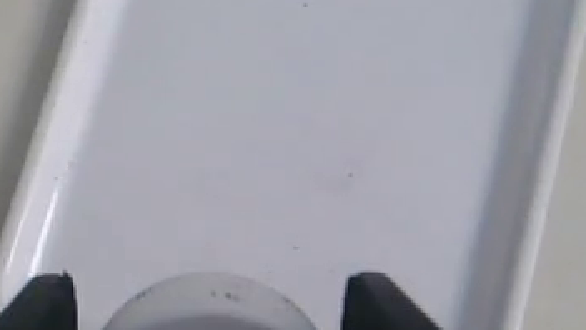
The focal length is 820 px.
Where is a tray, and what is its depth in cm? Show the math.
Pixel: (313, 80)
Edge pixels: (69, 32), (559, 140)
Span in the image = sqrt((559 - 69)^2 + (140 - 32)^2) = 502 px
Physical span ≈ 19.1 cm
Distance from the camera = focal length * physical span / span in the image = 820 * 19.1 / 502 = 31.2 cm
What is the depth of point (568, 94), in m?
0.312
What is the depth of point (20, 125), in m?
0.330
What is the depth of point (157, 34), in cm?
33.0
